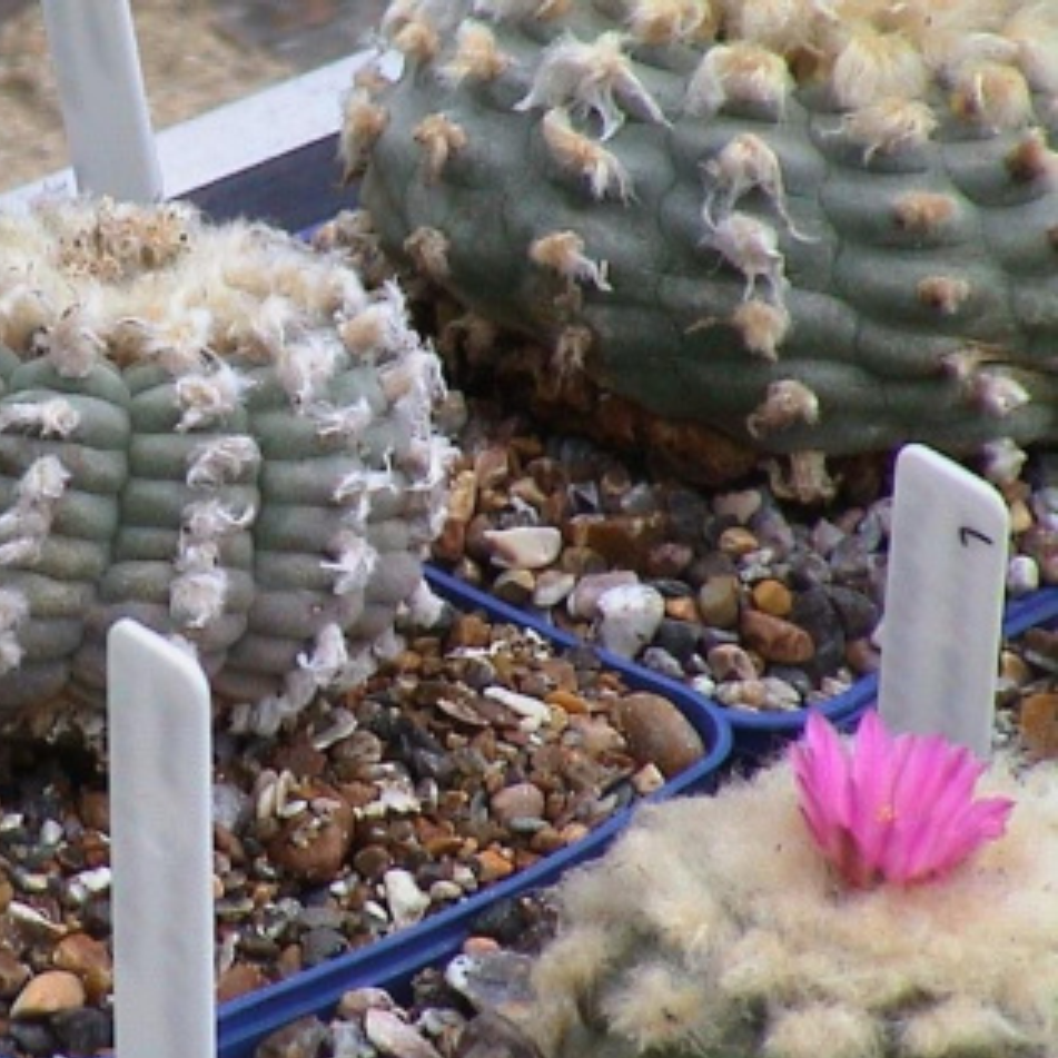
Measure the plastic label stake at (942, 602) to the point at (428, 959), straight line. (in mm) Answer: roughly 90 mm
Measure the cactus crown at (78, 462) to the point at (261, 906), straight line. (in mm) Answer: roughly 68 mm
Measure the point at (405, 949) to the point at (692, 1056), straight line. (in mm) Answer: roughly 107 mm
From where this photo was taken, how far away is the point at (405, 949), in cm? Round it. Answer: It's 62 cm away.
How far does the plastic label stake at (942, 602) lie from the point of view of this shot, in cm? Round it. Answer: It's about 58 cm away.
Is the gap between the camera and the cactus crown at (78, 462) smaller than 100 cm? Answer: yes
